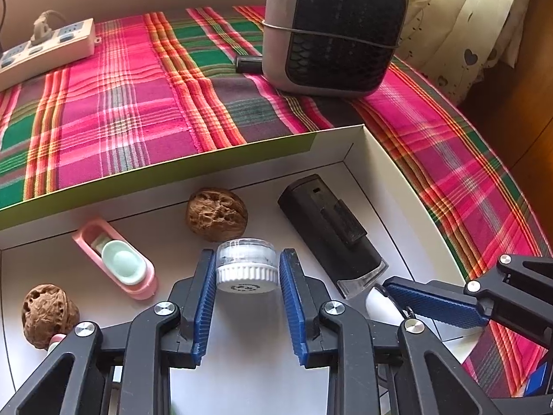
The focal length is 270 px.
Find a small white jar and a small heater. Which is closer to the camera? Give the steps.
Small white jar: at (246, 266), depth ≈ 10.3 cm
Small heater: at (334, 20), depth ≈ 15.8 cm
Compare the depths: 10.3 < 15.8
Answer: small white jar
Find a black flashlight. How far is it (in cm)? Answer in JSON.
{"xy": [330, 233], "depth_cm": 12.3}
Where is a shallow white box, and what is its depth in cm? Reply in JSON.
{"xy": [143, 176], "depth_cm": 11.7}
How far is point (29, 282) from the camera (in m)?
0.103
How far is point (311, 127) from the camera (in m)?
0.199
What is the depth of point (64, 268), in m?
0.113
